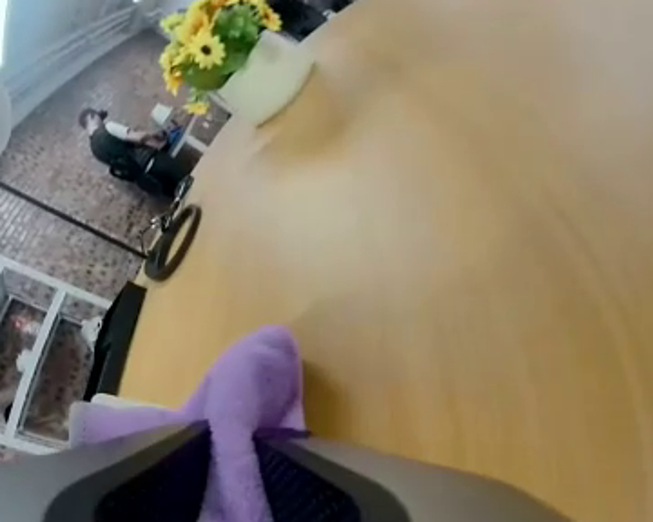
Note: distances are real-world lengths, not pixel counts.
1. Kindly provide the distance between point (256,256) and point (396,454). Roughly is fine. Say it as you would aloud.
Eighteen centimetres
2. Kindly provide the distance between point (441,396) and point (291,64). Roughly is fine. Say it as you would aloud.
Thirty-seven centimetres
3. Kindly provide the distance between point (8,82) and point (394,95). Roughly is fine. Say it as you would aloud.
Three hundred seventy-nine centimetres
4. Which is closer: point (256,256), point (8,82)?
Point (256,256)
